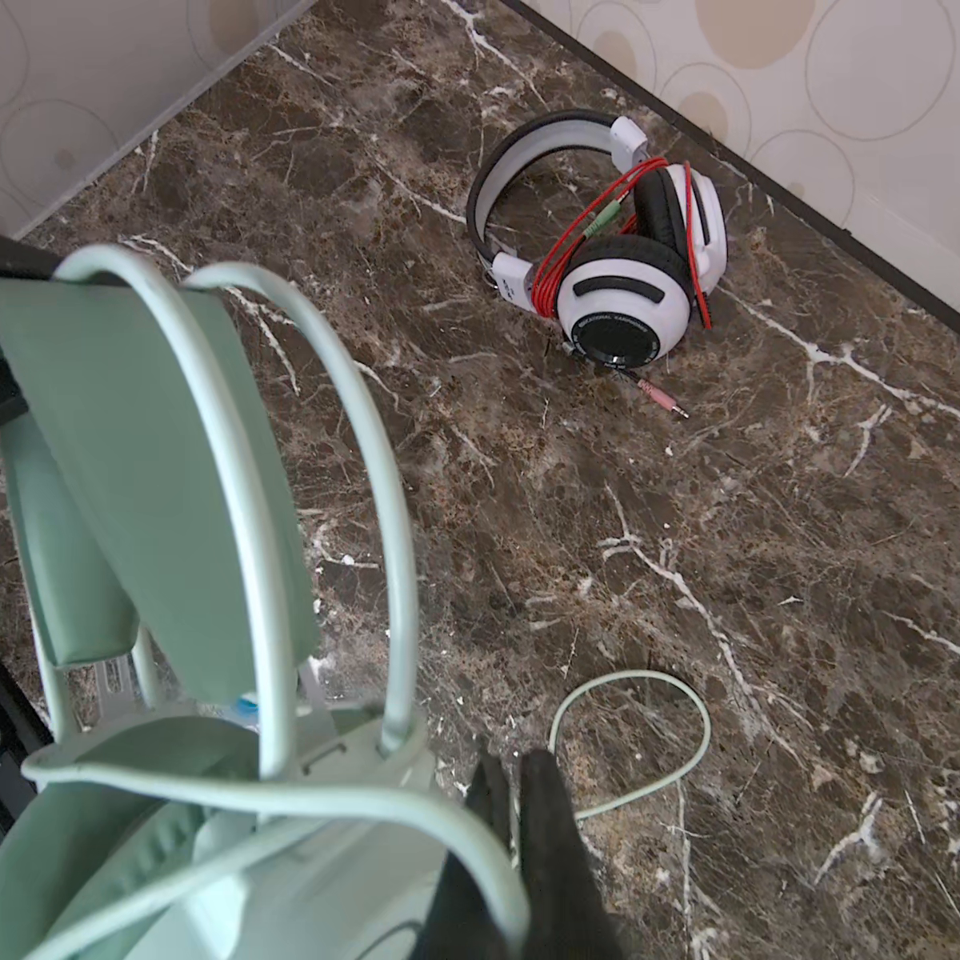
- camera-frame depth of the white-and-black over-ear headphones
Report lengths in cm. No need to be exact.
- ~37 centimeters
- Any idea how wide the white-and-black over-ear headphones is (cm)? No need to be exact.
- ~14 centimeters
